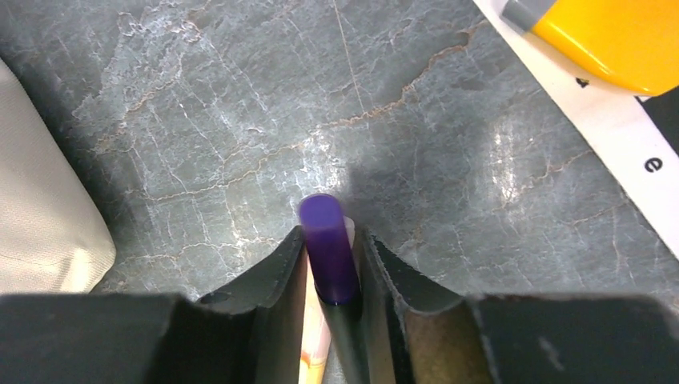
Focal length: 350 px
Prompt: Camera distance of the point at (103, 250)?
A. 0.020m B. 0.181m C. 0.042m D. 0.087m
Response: B.

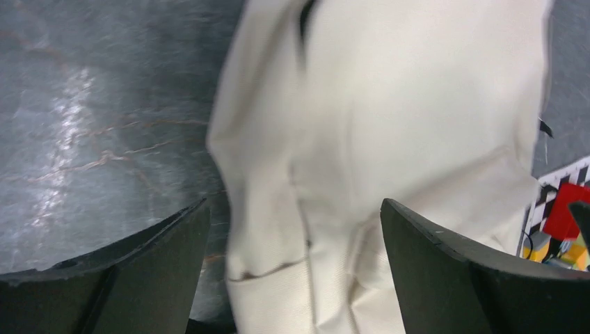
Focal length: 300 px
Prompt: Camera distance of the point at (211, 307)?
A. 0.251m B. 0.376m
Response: A.

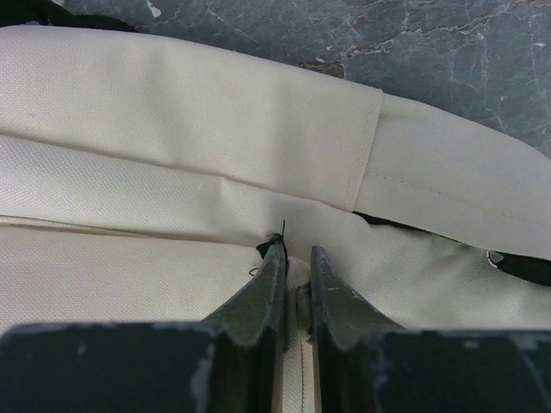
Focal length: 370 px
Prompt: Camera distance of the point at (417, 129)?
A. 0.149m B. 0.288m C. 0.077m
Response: A.

